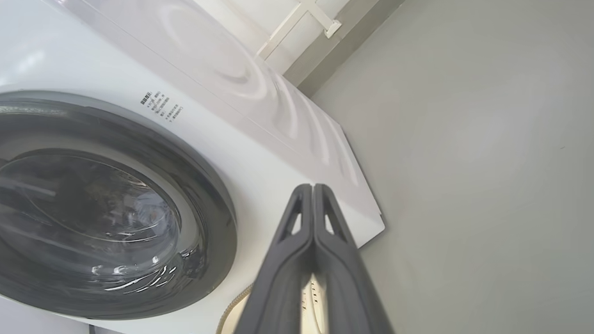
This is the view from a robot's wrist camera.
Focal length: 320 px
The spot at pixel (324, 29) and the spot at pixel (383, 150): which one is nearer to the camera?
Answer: spot at pixel (383, 150)
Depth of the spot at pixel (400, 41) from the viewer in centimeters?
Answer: 101.0
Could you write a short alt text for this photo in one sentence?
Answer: A tilted view past a dark gripper shows a white front-loading washing machine with a round dark door beside a grey floor.
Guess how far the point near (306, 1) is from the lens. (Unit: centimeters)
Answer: 125.1
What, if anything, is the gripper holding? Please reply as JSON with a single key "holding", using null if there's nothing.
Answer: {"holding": null}
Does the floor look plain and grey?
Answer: Yes, the floor is a plain grey surface.
